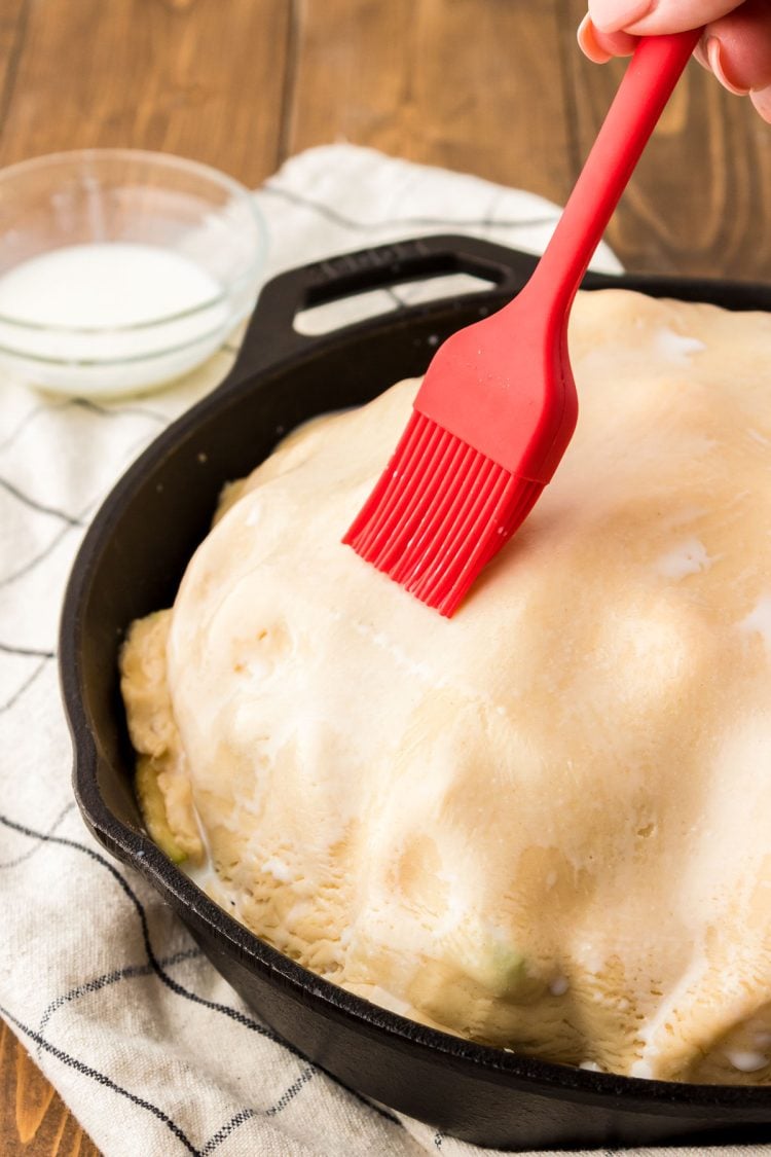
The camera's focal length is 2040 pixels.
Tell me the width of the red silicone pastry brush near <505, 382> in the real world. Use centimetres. 3.9 cm wide.
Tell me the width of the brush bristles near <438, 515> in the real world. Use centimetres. 3.7 cm wide.
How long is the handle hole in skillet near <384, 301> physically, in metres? That's around 0.083 m.
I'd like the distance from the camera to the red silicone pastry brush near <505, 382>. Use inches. 21.0 in, roughly.
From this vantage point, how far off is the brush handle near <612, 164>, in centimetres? 52.1 cm from the camera.
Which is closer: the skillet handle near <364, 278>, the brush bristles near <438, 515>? Closer: the brush bristles
